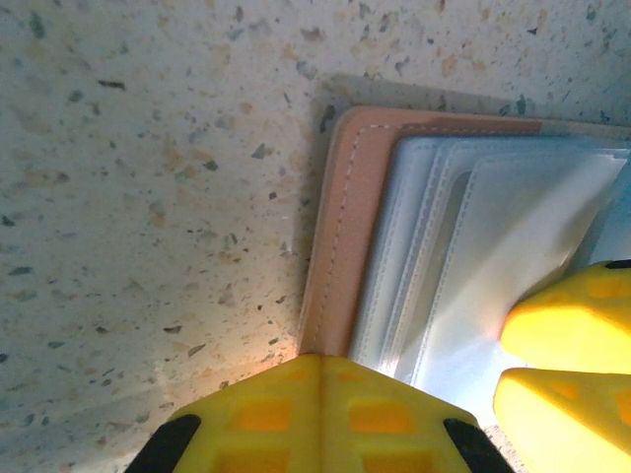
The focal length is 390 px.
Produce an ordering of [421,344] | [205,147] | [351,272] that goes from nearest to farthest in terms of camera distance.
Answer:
1. [205,147]
2. [351,272]
3. [421,344]

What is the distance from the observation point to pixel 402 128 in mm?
74

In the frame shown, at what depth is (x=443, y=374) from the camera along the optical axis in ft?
0.389

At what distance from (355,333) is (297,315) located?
1.5 centimetres

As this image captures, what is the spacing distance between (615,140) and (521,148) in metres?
0.049

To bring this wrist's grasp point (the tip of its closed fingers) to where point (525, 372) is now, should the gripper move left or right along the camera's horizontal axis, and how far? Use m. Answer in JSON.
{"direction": "right", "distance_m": 0.049}

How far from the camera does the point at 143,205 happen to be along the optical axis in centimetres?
6.1

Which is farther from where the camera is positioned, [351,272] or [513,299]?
[513,299]

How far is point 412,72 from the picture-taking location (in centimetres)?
7.4

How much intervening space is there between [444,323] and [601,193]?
2.72 inches

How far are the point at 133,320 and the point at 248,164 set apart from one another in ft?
0.114

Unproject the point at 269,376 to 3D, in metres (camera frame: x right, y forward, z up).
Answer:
(-0.009, 0.077, -0.028)

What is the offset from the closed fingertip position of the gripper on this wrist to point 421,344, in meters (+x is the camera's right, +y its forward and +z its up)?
(0.028, 0.011, 0.005)

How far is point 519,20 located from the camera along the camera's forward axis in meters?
0.081

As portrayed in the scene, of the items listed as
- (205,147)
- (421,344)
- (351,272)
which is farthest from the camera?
(421,344)

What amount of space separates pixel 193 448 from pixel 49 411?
33mm

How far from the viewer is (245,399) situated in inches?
2.74

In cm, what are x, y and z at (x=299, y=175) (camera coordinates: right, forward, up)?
(-0.3, 7.2, 1.1)

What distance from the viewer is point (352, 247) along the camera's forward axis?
0.080m

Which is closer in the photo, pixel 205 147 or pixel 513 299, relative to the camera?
pixel 205 147

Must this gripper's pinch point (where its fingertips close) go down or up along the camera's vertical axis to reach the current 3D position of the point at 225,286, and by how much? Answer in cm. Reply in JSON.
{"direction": "up", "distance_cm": 2.4}

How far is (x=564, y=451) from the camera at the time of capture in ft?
0.263

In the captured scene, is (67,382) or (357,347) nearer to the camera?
(67,382)

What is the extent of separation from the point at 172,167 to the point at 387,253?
0.047 metres

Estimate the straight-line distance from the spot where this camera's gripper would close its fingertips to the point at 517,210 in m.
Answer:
0.066

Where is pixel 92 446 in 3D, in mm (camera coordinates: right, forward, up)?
(-45, 76, -42)

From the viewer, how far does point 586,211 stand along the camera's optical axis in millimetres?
120
